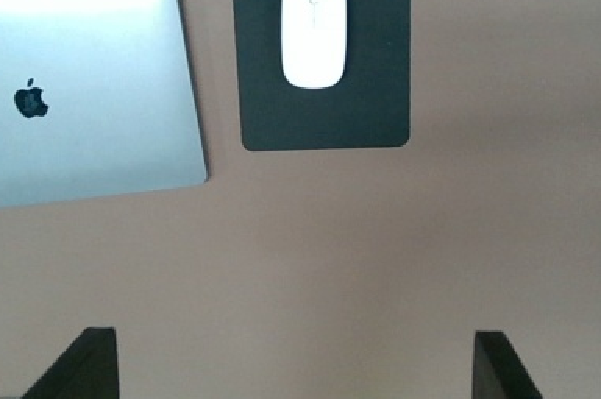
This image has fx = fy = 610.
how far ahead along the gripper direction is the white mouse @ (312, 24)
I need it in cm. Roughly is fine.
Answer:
39
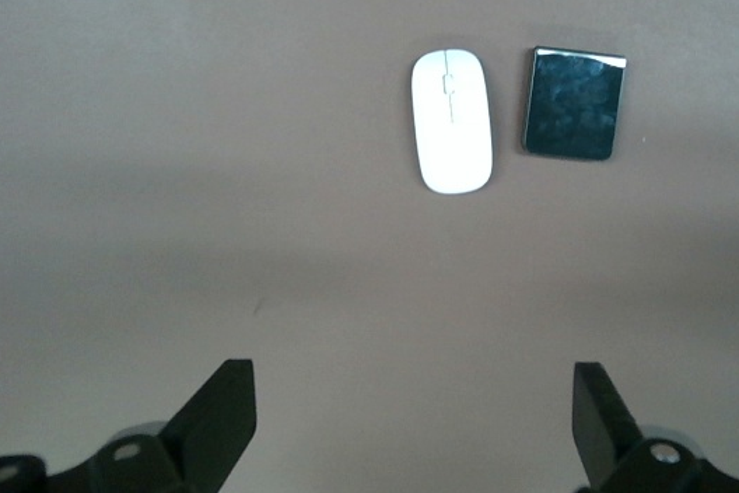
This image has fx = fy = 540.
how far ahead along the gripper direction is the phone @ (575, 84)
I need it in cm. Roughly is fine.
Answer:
27
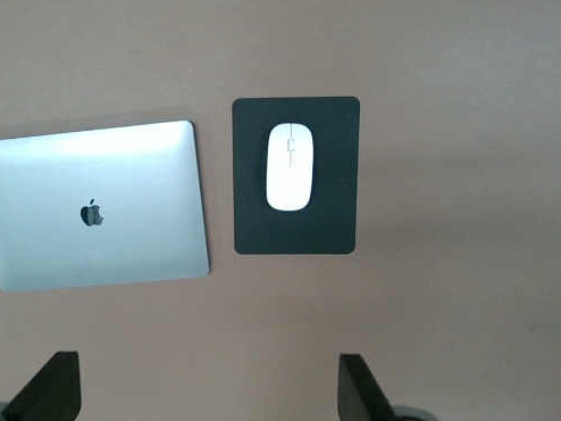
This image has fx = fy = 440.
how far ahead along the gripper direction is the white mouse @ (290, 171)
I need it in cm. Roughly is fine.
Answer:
40
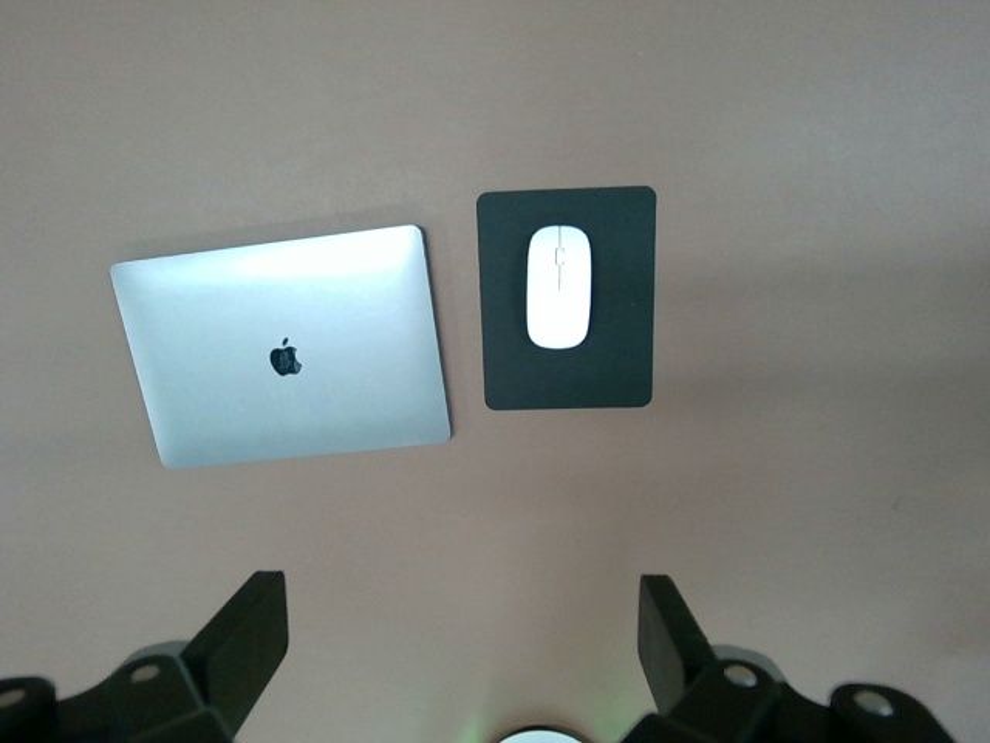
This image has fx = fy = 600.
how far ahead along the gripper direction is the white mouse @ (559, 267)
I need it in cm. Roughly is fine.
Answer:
39
